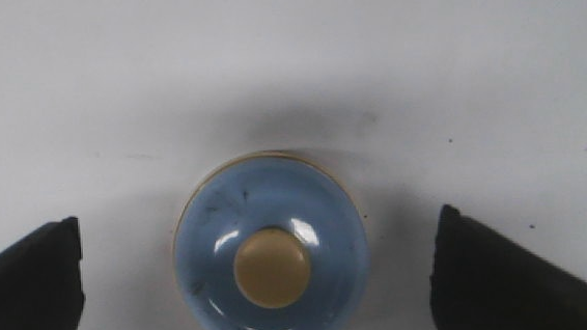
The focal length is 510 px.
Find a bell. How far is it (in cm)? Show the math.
Position in the image: (273, 254)
Opposite edges: (175, 270), (365, 238)
Span in the image = sqrt((365 - 175)**2 + (270 - 238)**2) = 193 px
Actual span ~ 5.6 cm
Distance = focal length * actual span / span in the image = 510 * 5.6 / 193 = 14.8 cm
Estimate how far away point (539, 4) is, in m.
0.191
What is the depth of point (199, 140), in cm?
18.5
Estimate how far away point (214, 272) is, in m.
0.141
